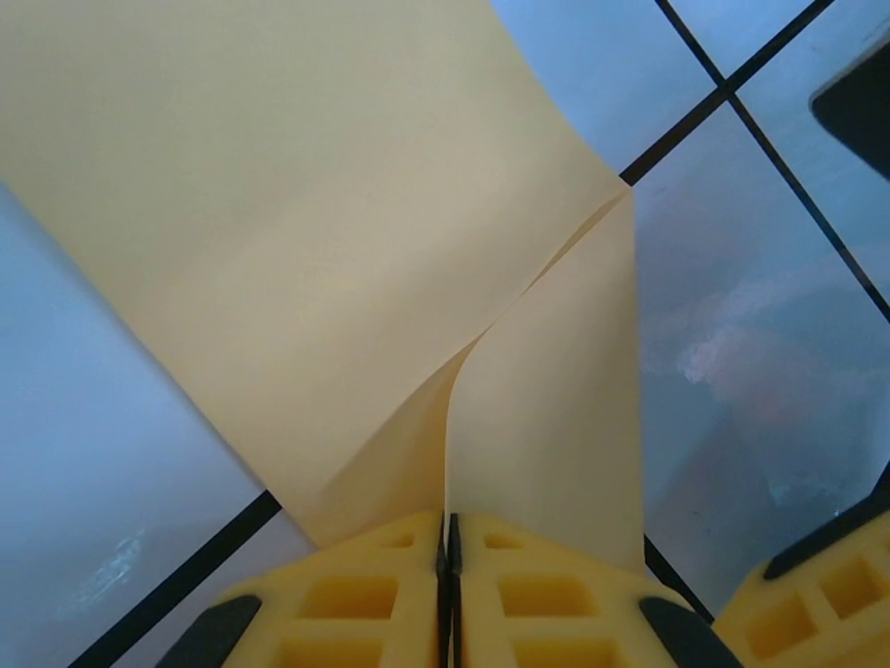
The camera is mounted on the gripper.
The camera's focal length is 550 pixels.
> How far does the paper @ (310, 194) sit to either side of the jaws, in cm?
Just about 2.5 cm left.
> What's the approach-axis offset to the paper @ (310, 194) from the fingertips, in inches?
Something like 1.2 in.
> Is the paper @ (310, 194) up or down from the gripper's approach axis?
It's up.
